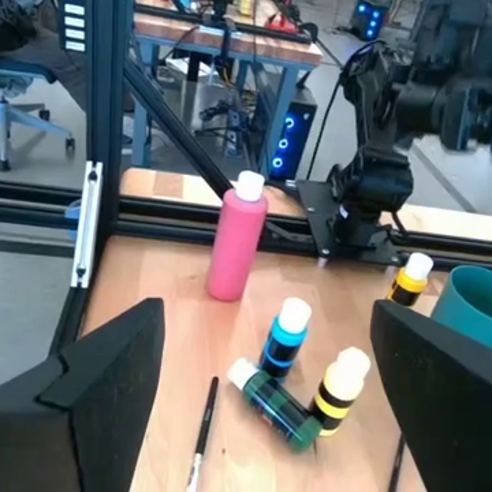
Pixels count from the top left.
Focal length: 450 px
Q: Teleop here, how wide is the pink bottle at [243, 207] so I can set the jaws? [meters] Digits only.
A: 0.046
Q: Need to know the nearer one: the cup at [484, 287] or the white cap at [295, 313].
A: white cap
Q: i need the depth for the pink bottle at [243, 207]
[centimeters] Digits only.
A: 47.0
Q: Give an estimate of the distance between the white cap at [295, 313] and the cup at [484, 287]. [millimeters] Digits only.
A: 228
